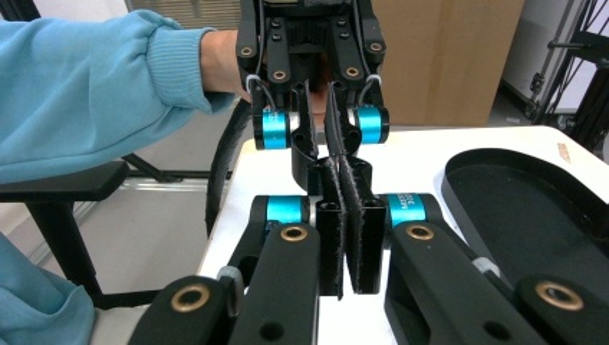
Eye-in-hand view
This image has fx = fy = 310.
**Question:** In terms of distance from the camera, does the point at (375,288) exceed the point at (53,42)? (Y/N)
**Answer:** N

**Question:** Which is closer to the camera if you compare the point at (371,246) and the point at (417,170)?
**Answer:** the point at (371,246)

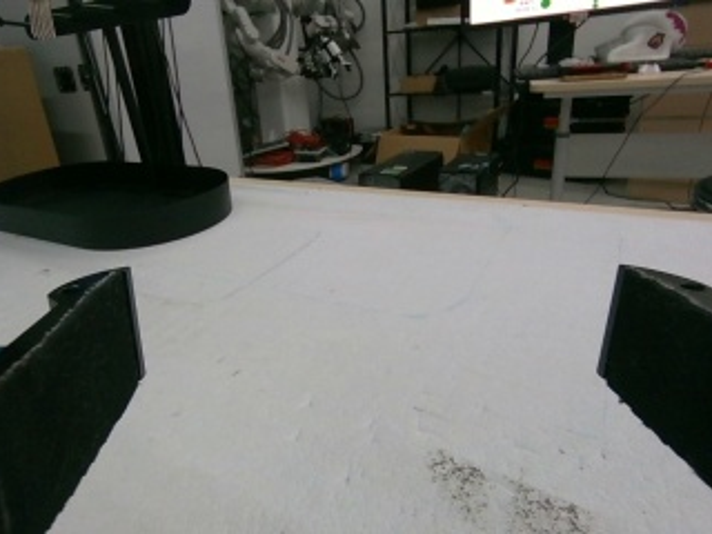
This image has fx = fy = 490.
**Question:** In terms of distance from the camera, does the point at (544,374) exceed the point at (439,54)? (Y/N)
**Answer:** N

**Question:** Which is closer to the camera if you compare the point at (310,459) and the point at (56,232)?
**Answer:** the point at (310,459)

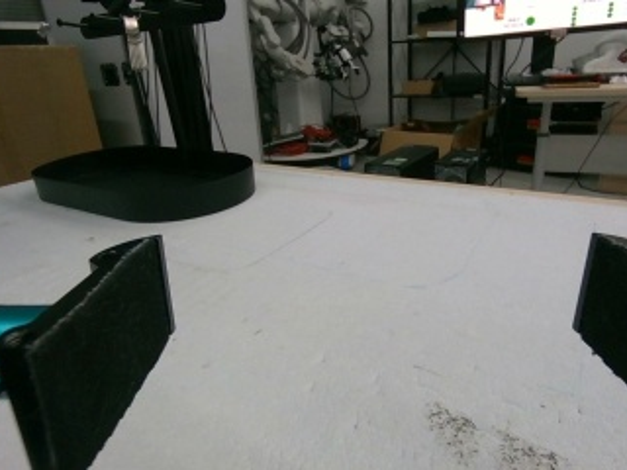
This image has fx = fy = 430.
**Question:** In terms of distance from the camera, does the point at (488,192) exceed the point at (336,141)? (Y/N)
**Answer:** N

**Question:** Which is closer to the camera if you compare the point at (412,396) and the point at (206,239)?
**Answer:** the point at (412,396)

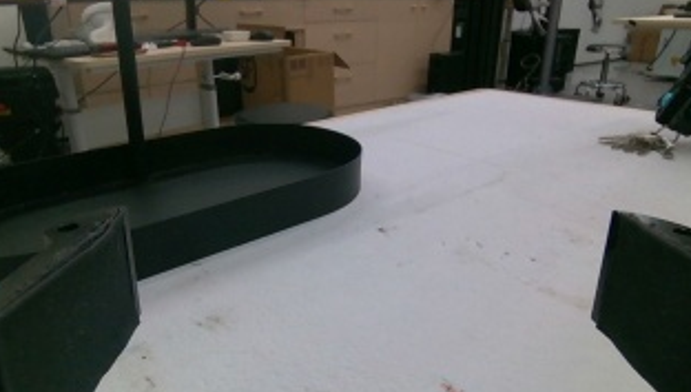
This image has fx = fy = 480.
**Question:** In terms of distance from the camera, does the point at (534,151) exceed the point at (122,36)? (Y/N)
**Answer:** Y

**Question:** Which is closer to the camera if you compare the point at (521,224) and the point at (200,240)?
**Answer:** the point at (200,240)

